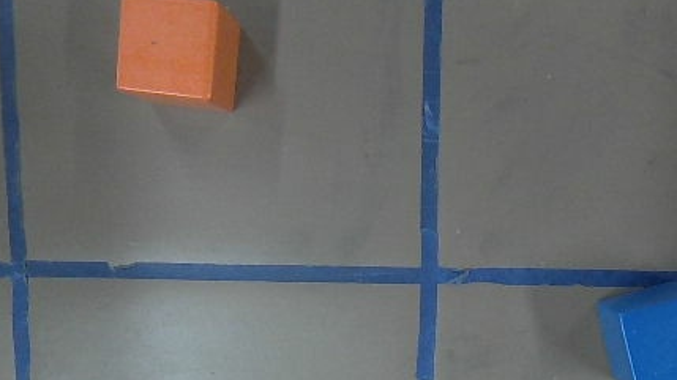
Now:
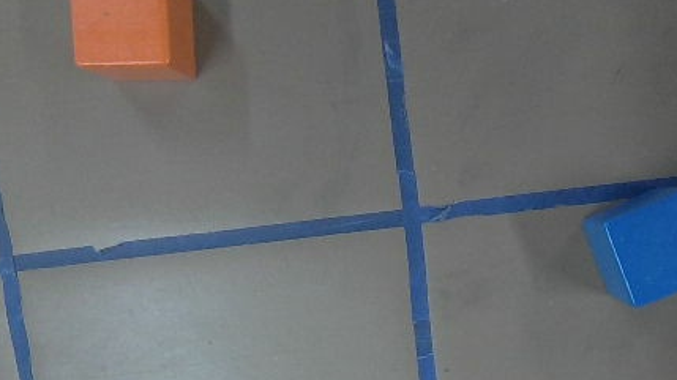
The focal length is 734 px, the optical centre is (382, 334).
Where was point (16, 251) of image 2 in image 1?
[30, 257]
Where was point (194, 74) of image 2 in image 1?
[232, 108]
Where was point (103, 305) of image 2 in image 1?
[110, 321]
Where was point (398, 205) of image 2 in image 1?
[417, 263]
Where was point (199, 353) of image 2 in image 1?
out of view
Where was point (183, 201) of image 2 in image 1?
[204, 230]
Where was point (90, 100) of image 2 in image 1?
[125, 118]
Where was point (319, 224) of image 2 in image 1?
[336, 271]
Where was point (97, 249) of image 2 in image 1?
[111, 266]
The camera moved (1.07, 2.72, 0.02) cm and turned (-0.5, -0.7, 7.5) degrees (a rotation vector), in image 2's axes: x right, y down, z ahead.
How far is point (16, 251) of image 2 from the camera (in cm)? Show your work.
Match in image 1: (30, 257)
Lens distortion: small
Without the rotation = (30, 257) rotated by (0.5, 0.7, -7.5) degrees = (33, 297)
Disparity in y = 297 - 251 = 46 px
Pixels from centre = 297 - 334 = -37 px
Depth = (focal length * move down - pixels from centre * move ahead) / disparity = (734 * 2.72 - (-37) * 0.02) / 46 = (1996.48 - (-0.74)) / 46 = 1997.22 / 46 = 43.4 cm
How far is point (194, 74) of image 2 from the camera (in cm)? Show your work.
Match in image 1: (232, 108)
Lens distortion: small
Without the rotation = (232, 108) rotated by (0.5, 0.7, -7.5) degrees = (212, 123)
Disparity in y = 123 - 74 = 49 px
Pixels from centre = 123 - 334 = -211 px
Depth = (focal length * move down - pixels from centre * move ahead) / disparity = (734 * 2.72 - (-211) * 0.02) / 49 = (1996.48 - (-4.22)) / 49 = 2000.7 / 49 = 40.8 cm
